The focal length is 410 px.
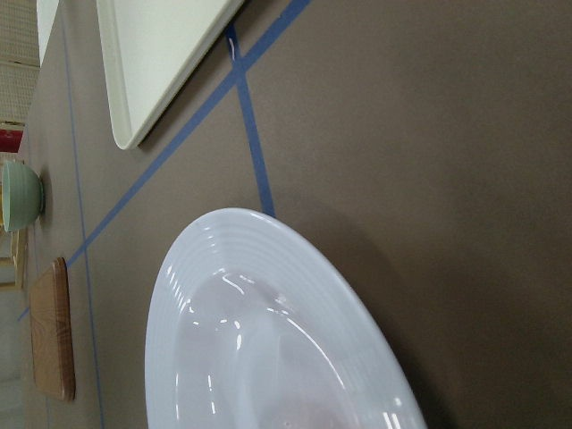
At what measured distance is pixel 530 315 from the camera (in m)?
0.12

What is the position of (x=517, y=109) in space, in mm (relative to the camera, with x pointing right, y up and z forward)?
(71, 32, 127)

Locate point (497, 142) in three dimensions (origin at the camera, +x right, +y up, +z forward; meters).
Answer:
(0.067, 0.023, 0.132)

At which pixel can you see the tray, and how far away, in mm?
(152, 54), 347 mm

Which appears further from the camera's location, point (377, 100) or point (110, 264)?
point (110, 264)

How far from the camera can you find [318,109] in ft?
0.64

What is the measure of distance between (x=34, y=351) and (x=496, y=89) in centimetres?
93.3

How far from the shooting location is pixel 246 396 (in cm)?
21.7

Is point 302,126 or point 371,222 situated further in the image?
point 302,126

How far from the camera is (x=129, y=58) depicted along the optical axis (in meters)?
0.39

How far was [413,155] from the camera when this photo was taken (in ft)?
0.51

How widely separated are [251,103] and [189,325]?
13.4 cm

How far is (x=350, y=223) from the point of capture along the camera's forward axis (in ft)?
0.59

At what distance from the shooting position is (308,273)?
15.3 centimetres

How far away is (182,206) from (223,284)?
118 millimetres

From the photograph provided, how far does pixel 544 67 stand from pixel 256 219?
0.11 metres

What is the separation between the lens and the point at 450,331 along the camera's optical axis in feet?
0.48

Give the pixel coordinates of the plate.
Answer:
(268,294)

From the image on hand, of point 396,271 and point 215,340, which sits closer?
point 396,271
